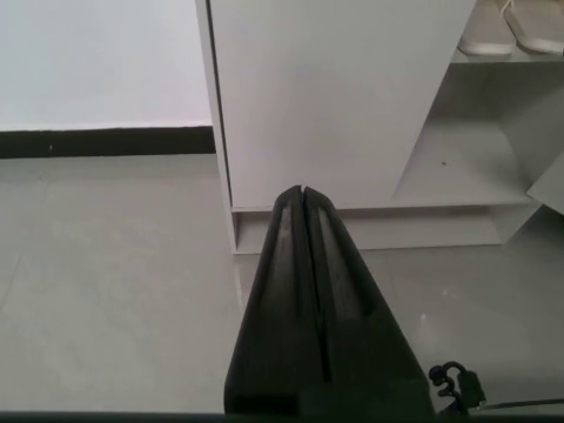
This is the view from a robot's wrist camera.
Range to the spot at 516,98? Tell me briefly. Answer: It's 67.9 cm away.
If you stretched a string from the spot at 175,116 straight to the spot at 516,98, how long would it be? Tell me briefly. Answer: Looks like 64.5 cm.
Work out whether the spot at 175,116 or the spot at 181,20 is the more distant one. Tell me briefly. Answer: Farther: the spot at 175,116
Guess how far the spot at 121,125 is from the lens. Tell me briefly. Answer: Maybe 79.5 cm.
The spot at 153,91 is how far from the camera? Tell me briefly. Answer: Its depth is about 74.3 cm.
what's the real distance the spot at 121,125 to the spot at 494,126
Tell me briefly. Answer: Around 74.1 cm, point to point.
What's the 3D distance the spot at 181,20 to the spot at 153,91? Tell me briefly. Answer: I'd say 15.6 cm.
